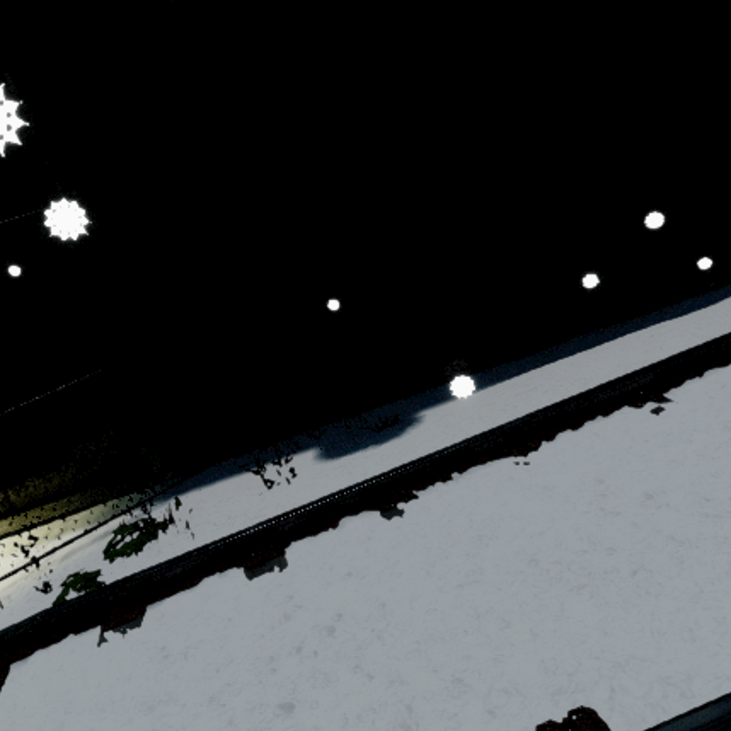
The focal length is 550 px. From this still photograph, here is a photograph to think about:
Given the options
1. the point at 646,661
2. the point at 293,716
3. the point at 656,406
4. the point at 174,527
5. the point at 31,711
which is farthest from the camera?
the point at 174,527

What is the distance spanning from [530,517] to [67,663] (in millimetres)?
2709

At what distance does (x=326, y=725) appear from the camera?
2094 millimetres

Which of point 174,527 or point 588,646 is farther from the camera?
point 174,527

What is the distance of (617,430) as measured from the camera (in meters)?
3.56

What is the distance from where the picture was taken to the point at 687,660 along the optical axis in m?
1.98

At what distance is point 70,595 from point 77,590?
1.65 ft

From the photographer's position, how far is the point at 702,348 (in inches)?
154

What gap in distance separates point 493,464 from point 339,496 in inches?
39.4

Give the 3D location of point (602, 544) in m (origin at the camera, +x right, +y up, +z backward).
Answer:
(1.07, -0.83, -2.69)

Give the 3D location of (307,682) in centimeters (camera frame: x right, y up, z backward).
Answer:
(-26, -137, -234)

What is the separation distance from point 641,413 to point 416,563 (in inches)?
71.0

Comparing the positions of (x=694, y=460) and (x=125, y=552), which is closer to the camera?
(x=694, y=460)

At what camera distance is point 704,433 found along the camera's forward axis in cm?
329

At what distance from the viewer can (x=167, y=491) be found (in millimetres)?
5715

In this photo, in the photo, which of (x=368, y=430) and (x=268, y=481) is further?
(x=368, y=430)

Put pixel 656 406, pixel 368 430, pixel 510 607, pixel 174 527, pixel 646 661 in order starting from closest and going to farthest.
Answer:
pixel 646 661 → pixel 510 607 → pixel 656 406 → pixel 174 527 → pixel 368 430

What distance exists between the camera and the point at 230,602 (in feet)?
9.92

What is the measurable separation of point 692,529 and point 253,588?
7.21 feet

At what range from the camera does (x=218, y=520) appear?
159 inches

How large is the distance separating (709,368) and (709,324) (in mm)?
1067

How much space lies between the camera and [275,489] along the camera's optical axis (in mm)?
4279

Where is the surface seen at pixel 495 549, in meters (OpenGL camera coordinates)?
(0.63, -0.93, -2.85)
